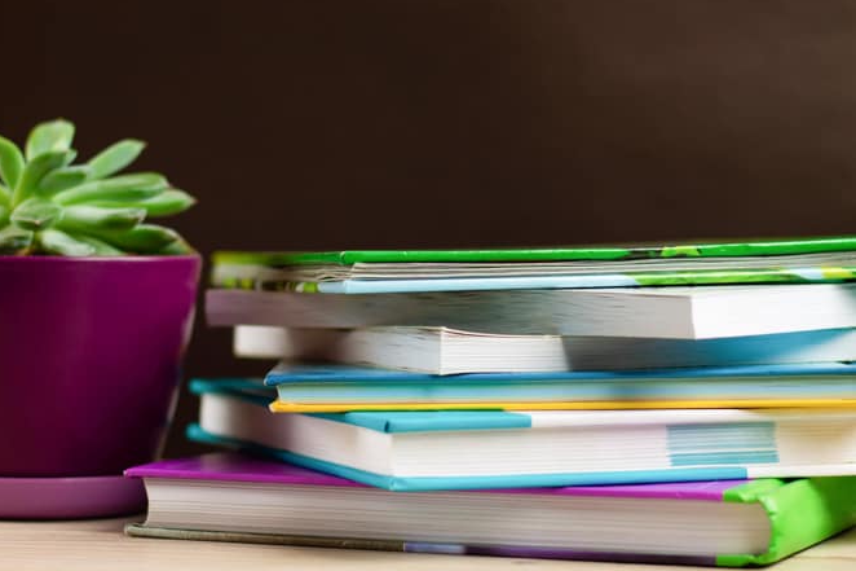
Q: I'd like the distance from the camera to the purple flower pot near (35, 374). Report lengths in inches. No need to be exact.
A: Around 32 in
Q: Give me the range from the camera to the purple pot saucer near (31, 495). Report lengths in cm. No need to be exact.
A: Around 82 cm
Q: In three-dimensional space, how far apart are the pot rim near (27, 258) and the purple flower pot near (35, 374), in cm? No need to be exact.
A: Around 5 cm
